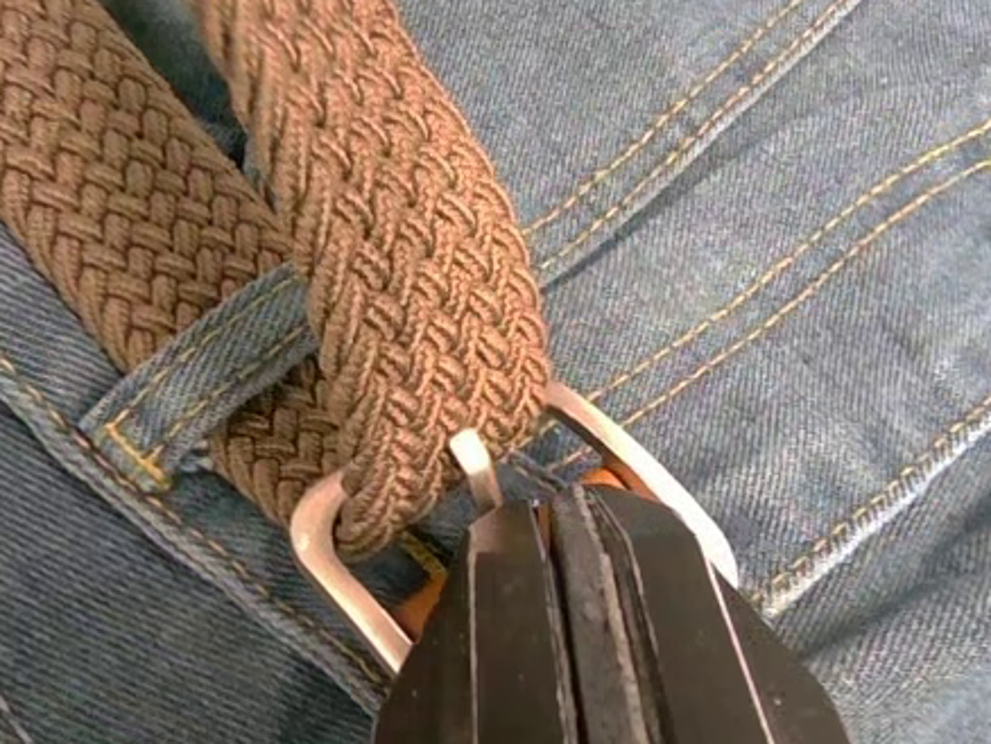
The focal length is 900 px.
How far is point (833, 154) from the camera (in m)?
0.14
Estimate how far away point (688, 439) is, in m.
0.12
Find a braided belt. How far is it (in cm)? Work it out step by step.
Pixel: (75, 143)
Opposite edges: (52, 284), (392, 6)
Span in pixels = sqrt((392 - 52)^2 + (284 - 6)^2) = 439 px
Actual span ≈ 5.5 cm
Distance from the camera = focal length * actual span / span in pixels = 900 * 5.5 / 439 = 11.3 cm
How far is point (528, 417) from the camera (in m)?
0.10
